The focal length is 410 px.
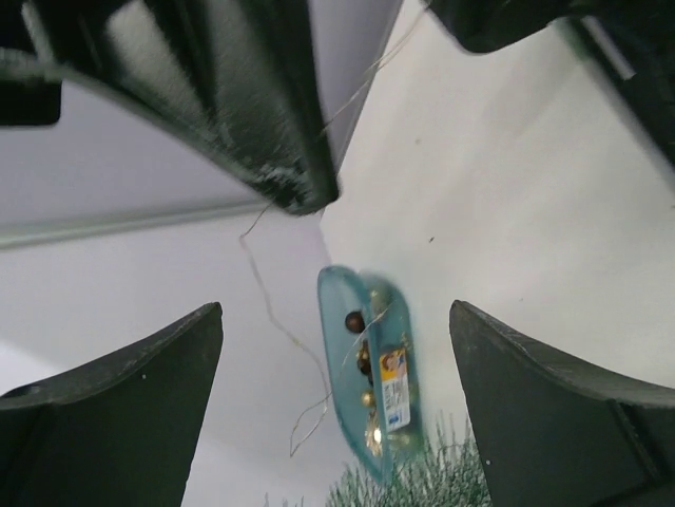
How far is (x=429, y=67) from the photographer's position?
0.496 metres

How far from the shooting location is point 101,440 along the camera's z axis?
73mm

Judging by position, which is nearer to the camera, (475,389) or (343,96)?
(475,389)

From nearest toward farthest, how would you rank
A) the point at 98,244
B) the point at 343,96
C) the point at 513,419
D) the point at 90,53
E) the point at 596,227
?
the point at 513,419 < the point at 90,53 < the point at 596,227 < the point at 343,96 < the point at 98,244

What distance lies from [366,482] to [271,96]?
2.836 ft

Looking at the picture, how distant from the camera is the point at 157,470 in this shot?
9.4cm

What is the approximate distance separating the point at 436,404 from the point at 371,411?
241mm

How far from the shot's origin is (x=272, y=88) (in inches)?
3.96

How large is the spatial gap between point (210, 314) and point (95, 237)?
92.0cm

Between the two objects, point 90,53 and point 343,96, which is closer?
point 90,53

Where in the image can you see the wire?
(270, 307)

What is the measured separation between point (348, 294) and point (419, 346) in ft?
0.701

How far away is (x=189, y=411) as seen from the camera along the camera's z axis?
11.3 cm

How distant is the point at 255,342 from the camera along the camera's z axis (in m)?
0.893

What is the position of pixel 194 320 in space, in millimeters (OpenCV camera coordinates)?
(-43, 19, 119)

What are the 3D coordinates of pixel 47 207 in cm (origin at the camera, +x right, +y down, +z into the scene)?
(-57.2, -9.6, 79.6)

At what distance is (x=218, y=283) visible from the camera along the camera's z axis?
0.928 meters

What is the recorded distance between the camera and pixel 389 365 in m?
0.642
